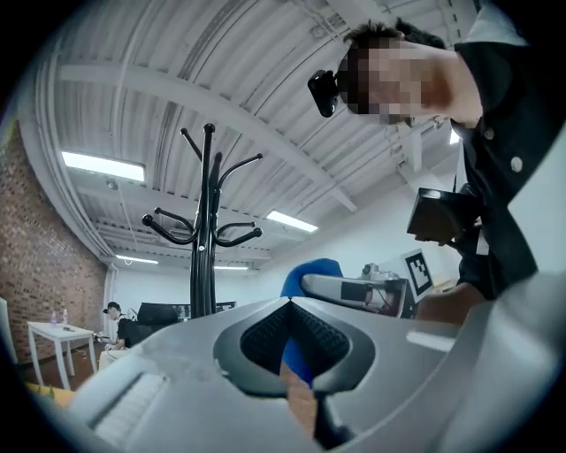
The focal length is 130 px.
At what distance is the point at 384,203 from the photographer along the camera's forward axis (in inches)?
87.29

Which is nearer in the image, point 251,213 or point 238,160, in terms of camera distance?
point 238,160

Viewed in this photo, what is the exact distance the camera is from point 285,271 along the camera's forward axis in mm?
3633

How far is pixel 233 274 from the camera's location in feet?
14.803

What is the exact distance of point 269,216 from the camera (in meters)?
1.821

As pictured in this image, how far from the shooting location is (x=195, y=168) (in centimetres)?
153.9

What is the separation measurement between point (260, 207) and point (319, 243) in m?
1.562

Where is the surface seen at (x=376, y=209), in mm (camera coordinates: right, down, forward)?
(1736, -434, 2313)

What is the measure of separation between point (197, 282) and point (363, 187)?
3145 mm

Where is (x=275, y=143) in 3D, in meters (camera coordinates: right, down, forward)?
(-0.124, -0.959, 1.309)

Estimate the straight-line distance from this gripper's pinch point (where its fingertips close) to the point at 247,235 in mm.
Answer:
187

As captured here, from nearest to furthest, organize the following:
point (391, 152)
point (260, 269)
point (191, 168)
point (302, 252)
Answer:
point (191, 168) → point (391, 152) → point (302, 252) → point (260, 269)

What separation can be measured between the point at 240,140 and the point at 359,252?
106.04 inches

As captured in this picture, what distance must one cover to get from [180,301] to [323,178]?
4.746 meters

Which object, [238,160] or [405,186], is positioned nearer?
[238,160]

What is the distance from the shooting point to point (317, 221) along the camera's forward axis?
10.482ft

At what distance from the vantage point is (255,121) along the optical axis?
1124mm

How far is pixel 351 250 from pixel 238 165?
267.2 cm

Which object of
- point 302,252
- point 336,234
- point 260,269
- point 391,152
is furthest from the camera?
point 260,269

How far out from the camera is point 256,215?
9.151ft

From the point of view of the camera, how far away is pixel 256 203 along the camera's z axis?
244.3cm

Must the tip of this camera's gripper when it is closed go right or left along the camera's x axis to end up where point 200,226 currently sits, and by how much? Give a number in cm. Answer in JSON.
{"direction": "left", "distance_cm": 20.0}

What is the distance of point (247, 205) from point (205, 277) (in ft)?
7.758

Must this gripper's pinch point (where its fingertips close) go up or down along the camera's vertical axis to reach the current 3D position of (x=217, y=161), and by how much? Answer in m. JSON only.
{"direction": "up", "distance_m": 0.314}

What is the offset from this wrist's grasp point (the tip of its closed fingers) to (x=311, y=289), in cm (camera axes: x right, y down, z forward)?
(2.0, 1.2, 3.2)

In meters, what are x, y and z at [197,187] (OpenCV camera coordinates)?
(-1.393, -0.695, 1.817)

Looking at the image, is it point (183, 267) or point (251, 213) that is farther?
point (183, 267)
